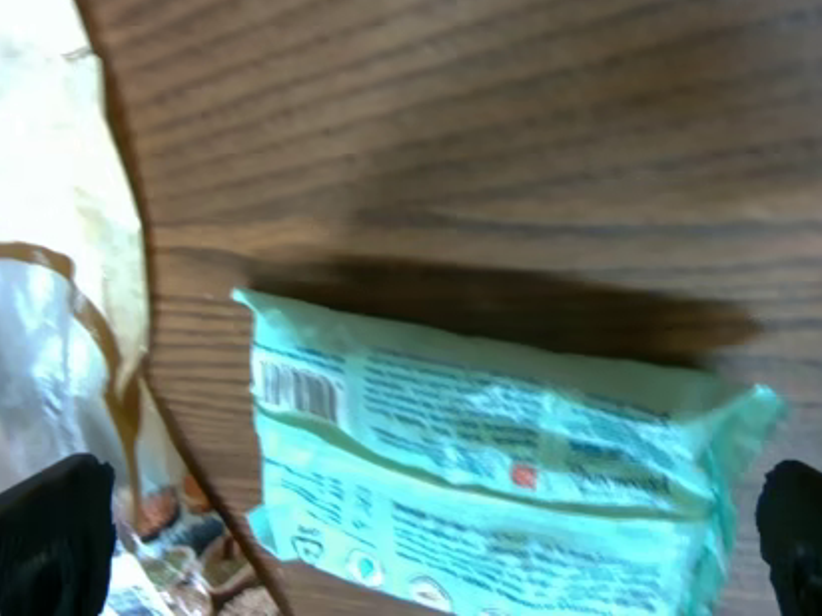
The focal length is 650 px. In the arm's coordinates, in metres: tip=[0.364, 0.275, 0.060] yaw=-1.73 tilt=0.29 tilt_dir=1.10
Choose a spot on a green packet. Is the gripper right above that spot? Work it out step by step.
Green packet: at (499, 475)
Spot straight below the gripper: (518, 334)
Offset right in the image ≈ 0.000 m
Offset up in the image ≈ -0.029 m
Image right, in the arm's axes = (cos(yaw), sin(yaw)) = (cos(-1.73), sin(-1.73)) = (-0.159, -0.987)
Image up, in the arm's axes = (-sin(yaw), cos(yaw)) = (0.987, -0.159)
Move = offset right * image right + offset up * image up = 0.000 * (-0.159, -0.987) + (-0.029) * (0.987, -0.159) = (-0.029, 0.005) m
Target = tip + move = (0.364, 0.275) + (-0.029, 0.005) = (0.335, 0.280) m
Distance to move = sqrt((-0.029)^2 + 0.005^2) = 0.029 m
Lined up (within 0.02 m)? 0.029 >= 0.02, so no
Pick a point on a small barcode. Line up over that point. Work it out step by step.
Small barcode: at (300, 389)
Spot straight below the gripper: (518, 334)
Offset right in the image ≈ -0.053 m
Offset up in the image ≈ -0.022 m
Image right, in the arm's axes = (cos(yaw), sin(yaw)) = (cos(-1.73), sin(-1.73)) = (-0.159, -0.987)
Image up, in the arm's axes = (-sin(yaw), cos(yaw)) = (0.987, -0.159)
Move = offset right * image right + offset up * image up = -0.053 * (-0.159, -0.987) + (-0.022) * (0.987, -0.159) = (-0.013, 0.056) m
Target = tip + move = (0.364, 0.275) + (-0.013, 0.056) = (0.351, 0.331) m
Distance to move = sqrt((-0.013)^2 + 0.056^2) = 0.057 m
Lined up to begin with (within 0.02 m)? 0.057 >= 0.02, so no
